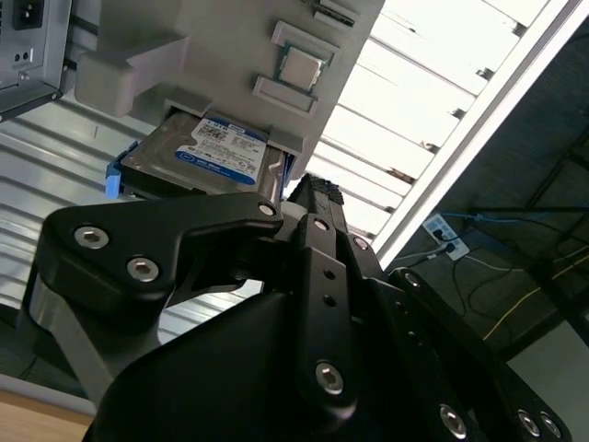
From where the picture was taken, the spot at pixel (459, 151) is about 369 millimeters away.
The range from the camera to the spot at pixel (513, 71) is 326 millimeters.
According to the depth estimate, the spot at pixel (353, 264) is 115 millimeters from the camera.
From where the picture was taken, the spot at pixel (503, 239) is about 1378 millimeters away.
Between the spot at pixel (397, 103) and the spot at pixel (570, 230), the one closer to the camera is the spot at pixel (397, 103).
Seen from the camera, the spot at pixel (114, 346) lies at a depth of 66 millimeters.
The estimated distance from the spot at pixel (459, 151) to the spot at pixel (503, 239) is 1200 millimeters.
